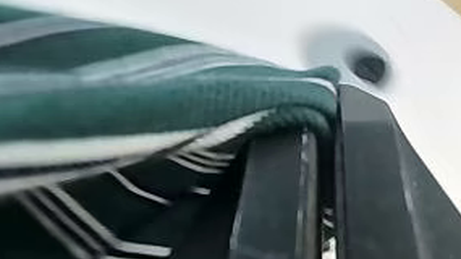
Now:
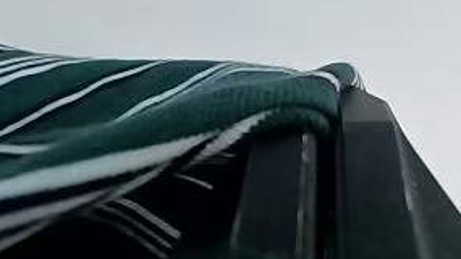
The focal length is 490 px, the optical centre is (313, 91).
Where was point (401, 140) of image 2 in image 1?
on the gripper
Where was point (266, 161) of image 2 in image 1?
on the gripper
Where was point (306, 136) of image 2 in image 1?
on the gripper
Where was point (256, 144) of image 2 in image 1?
on the gripper
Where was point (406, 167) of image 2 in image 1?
on the gripper
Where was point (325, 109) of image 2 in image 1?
on the gripper
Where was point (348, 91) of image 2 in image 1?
on the gripper
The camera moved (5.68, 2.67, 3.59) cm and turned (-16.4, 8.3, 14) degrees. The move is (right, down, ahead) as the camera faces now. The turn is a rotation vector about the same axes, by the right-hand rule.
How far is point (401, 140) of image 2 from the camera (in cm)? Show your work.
In image 1: it moves with the camera, so can't triangulate
Depth by eye: about 6.9 cm
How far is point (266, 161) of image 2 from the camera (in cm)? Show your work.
In image 1: it moves with the camera, so can't triangulate
Depth by eye: about 6.6 cm
